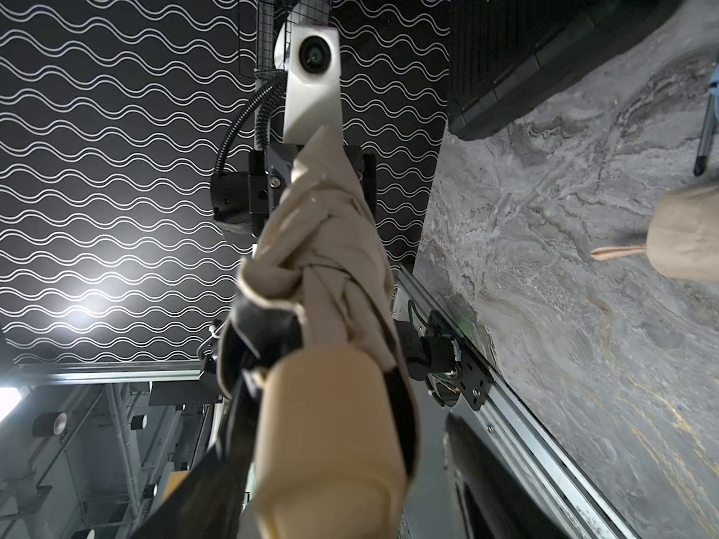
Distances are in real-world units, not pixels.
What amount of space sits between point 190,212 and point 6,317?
45.7 centimetres

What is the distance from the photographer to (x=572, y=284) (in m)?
0.37

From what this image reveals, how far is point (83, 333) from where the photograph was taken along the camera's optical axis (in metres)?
0.69

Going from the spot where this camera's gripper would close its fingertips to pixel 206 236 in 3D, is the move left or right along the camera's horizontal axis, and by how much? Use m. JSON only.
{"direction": "left", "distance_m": 0.348}

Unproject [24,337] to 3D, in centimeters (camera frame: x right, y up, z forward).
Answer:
(-76.3, -14.3, 65.7)

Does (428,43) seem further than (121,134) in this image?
Yes

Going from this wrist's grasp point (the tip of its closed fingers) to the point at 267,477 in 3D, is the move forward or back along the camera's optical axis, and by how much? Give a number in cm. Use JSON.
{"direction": "back", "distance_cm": 4.5}

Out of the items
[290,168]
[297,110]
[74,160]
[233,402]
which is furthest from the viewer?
[74,160]

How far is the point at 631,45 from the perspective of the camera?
1.003 feet

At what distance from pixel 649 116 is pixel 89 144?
845 mm

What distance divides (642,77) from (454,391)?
482 millimetres

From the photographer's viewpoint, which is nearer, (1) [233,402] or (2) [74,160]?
(1) [233,402]

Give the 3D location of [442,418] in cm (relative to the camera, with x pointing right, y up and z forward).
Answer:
(16.7, -28.1, 62.1)

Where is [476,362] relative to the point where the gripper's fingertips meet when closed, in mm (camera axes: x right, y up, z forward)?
(200, -97, 426)

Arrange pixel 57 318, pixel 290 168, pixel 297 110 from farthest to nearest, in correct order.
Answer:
pixel 57 318, pixel 297 110, pixel 290 168

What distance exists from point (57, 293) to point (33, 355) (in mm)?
174

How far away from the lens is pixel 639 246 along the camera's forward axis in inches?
11.07

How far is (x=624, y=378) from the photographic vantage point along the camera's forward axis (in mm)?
317

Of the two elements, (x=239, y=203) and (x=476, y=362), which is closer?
(x=239, y=203)

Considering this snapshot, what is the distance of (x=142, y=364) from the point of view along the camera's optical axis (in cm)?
75.3

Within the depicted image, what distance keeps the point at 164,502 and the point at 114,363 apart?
0.90 m

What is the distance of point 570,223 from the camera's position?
14.81 inches

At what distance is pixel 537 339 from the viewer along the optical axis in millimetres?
417

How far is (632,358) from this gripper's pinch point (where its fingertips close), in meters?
0.35

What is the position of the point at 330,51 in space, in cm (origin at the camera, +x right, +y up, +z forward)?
(-2.1, 14.2, 20.8)

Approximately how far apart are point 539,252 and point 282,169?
372 millimetres

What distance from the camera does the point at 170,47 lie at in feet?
1.76
